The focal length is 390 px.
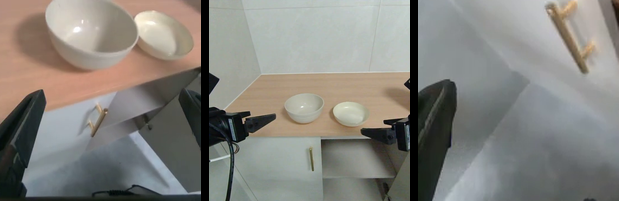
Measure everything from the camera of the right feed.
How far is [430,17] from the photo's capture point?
784mm

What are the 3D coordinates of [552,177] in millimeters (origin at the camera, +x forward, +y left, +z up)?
(1049, -95, -210)

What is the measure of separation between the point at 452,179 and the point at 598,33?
32.61 inches

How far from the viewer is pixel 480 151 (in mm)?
1158

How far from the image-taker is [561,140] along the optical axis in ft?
3.508

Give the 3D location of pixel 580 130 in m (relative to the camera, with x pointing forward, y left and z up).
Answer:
(1.056, -0.174, -0.083)

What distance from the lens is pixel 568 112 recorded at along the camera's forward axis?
3.573ft

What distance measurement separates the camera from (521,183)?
1.078m

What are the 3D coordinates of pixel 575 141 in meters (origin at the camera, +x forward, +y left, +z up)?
(1.052, -0.160, -0.112)

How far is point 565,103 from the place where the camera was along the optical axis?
3.606ft

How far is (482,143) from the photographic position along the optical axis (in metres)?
1.146

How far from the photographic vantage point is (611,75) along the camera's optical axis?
0.513 m

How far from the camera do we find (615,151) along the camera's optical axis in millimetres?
999
